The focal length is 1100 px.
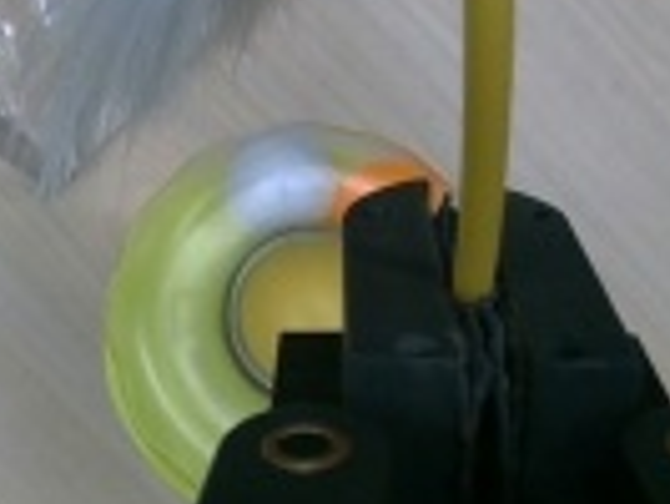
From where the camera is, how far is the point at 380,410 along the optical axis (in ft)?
0.269

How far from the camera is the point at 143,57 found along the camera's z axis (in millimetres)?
375

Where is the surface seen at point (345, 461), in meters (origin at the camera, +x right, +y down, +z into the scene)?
(0.001, 0.014, 0.073)

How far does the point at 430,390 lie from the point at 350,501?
0.015 metres

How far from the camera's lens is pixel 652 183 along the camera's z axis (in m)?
0.406

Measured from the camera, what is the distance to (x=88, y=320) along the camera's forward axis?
0.380m

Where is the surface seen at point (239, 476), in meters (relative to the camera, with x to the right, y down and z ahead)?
(-0.006, 0.014, 0.071)

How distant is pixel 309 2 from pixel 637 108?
0.128 meters

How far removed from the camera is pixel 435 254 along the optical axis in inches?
3.95

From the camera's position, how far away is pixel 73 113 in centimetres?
37.3

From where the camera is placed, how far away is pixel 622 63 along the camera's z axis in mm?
403

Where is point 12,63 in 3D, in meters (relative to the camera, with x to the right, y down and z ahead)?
(-0.109, -0.064, 0.371)

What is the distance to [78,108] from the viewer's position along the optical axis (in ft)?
1.223

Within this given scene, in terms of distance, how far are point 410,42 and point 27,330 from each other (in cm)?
16.7

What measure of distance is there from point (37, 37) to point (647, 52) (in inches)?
8.66

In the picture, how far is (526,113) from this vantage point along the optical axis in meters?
0.399
